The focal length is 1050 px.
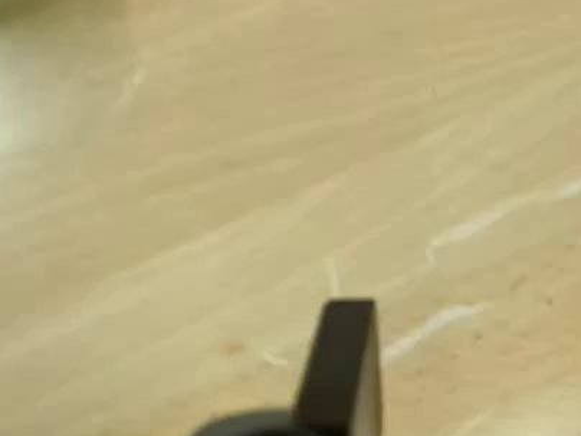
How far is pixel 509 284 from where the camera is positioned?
309mm

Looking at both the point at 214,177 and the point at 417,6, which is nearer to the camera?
the point at 417,6

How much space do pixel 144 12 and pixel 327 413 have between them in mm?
207

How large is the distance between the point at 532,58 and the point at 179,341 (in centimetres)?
13.9

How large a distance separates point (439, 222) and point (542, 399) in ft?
0.215

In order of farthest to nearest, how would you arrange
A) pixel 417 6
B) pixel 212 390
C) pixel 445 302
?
pixel 212 390
pixel 445 302
pixel 417 6

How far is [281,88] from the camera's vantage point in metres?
0.307

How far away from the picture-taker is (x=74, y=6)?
314 millimetres

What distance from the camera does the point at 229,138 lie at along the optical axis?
0.315 metres

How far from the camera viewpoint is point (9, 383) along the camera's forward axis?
1.170ft

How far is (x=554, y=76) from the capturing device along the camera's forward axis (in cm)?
28.8

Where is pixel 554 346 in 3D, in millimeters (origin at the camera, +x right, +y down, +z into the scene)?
(79, 39, 311)

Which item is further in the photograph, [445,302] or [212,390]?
[212,390]

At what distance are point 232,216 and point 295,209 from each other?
19 mm

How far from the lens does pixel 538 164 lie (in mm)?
296

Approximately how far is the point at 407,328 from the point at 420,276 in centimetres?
1.8

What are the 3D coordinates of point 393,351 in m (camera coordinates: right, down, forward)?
(0.031, 0.041, 0.324)

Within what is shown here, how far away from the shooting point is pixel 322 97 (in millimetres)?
305

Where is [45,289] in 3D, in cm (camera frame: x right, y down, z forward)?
(-7.2, 2.3, 34.3)

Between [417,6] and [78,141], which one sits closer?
[417,6]

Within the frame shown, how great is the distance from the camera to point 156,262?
0.333 meters

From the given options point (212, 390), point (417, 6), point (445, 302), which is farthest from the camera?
point (212, 390)

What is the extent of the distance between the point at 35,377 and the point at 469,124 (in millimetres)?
160
